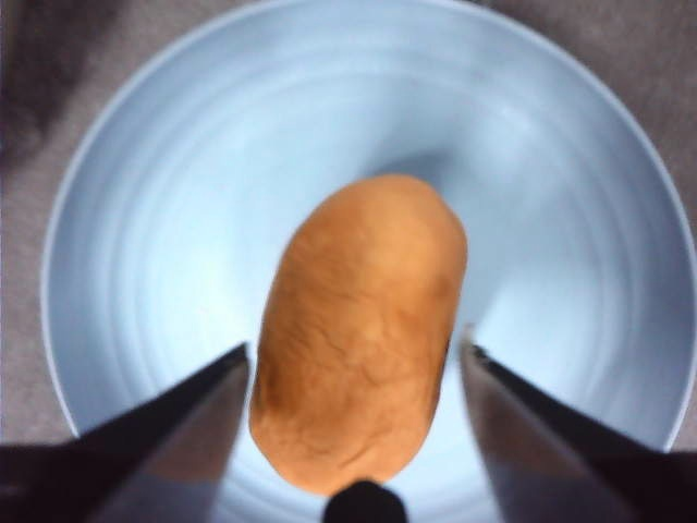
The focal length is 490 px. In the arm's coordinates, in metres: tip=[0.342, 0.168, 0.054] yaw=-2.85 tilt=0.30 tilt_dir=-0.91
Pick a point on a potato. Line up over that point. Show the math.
Potato: at (359, 339)
Where the gripper would land: (356, 354)
Gap right in the picture ≈ 0.003 m
Gap up in the picture ≈ 0.009 m
Picture right, in the arm's axes = (cos(yaw), sin(yaw)) = (cos(-2.85), sin(-2.85)) = (-0.958, -0.287)
Picture up, in the arm's axes = (-sin(yaw), cos(yaw)) = (0.287, -0.958)
Move = gap right × picture right + gap up × picture up = 0.003 × (-0.958, -0.287) + 0.009 × (0.287, -0.958) = (0.000, -0.009) m
Target = tip + move = (0.342, 0.168) + (0.000, -0.009) = (0.342, 0.159) m
Distance to move = √(0.000² + (-0.009)²) = 0.009 m
Lined up before the move (within 0.02 m)? 0.009 < 0.02, so yes
